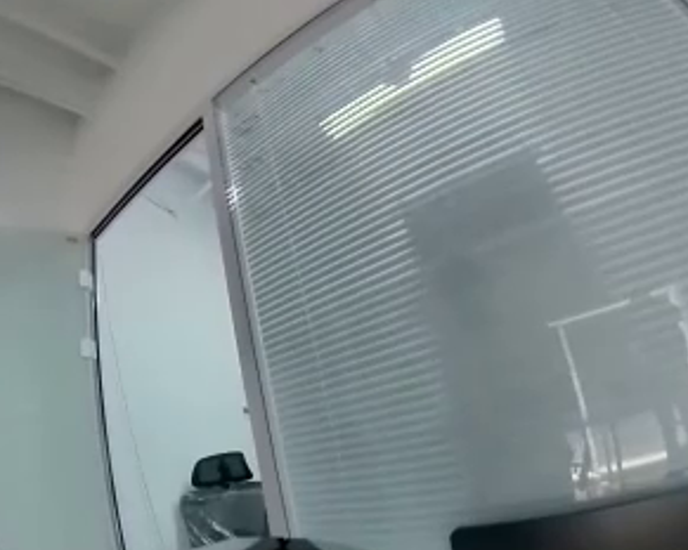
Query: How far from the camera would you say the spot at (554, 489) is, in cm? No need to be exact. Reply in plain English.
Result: The camera is 45 cm from the spot at (554, 489).
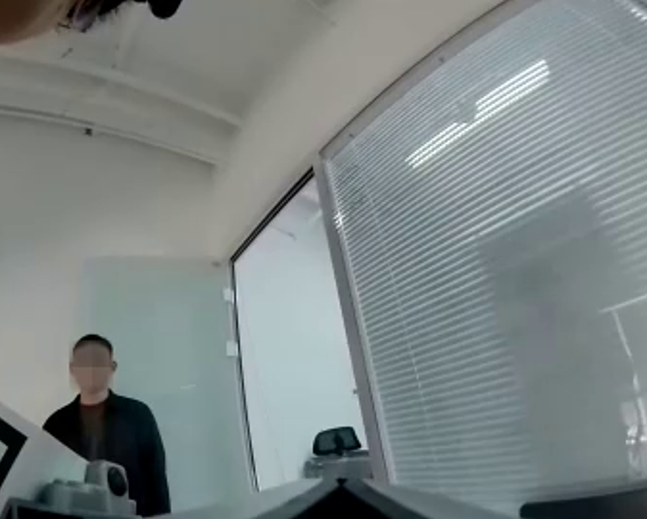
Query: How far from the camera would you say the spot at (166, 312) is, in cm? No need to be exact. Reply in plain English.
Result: The camera is 139 cm from the spot at (166, 312).
